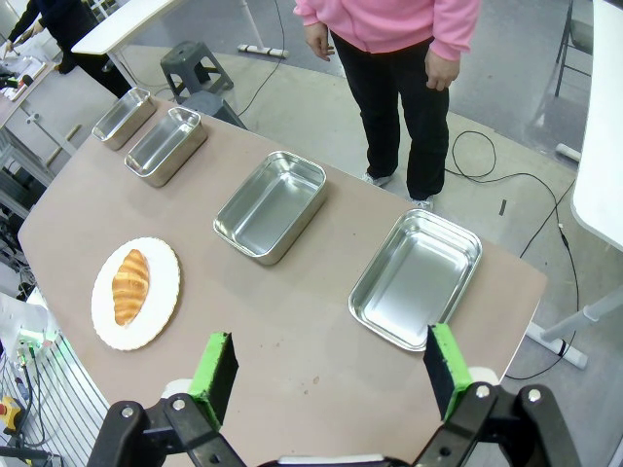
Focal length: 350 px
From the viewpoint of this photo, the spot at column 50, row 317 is 75.3 cm away.
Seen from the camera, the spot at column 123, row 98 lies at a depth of 85.2 cm.
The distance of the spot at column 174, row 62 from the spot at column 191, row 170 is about 154.1 cm.
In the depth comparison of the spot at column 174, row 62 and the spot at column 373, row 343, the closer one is the spot at column 373, row 343.
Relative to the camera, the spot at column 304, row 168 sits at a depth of 59.9 cm.
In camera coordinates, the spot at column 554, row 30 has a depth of 188.6 cm.
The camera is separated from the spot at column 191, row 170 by 71.9 cm.
